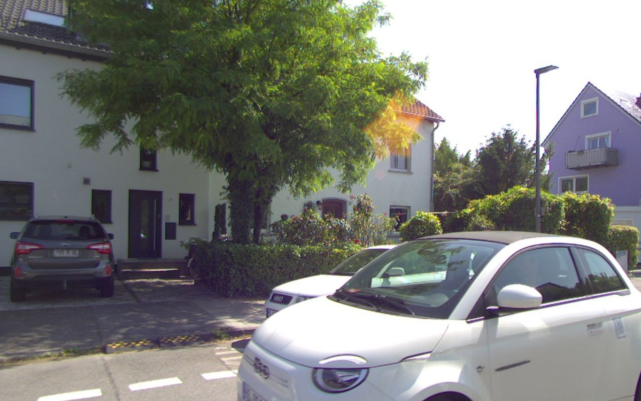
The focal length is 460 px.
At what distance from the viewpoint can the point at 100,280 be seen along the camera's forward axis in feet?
33.1

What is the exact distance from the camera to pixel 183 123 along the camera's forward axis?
10.0m

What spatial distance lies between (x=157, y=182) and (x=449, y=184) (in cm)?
1235

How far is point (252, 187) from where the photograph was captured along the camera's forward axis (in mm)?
12174

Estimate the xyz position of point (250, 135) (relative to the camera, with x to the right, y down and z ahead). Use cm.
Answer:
(-137, -123, 931)

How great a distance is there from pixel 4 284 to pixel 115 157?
623 centimetres

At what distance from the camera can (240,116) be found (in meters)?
10.3

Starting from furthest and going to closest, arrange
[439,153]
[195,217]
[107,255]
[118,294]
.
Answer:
1. [439,153]
2. [195,217]
3. [107,255]
4. [118,294]

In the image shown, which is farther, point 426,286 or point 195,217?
point 195,217

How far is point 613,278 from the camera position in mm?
3349

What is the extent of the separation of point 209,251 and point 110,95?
381cm

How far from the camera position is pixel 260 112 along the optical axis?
9.55 m

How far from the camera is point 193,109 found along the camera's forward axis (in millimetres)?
9846

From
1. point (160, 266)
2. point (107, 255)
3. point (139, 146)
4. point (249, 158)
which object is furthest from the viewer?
point (139, 146)

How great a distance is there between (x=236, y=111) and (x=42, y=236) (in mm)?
4466

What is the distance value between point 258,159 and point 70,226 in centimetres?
478

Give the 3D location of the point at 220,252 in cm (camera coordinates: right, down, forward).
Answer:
(-221, 112, 1023)

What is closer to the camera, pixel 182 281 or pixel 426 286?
pixel 426 286

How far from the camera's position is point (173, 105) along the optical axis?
933 cm

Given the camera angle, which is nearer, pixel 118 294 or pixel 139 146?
pixel 118 294

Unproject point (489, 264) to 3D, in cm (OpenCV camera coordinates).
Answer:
(178, 65, 479)

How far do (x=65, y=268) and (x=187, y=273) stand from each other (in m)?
3.56

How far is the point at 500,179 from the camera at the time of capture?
2036cm
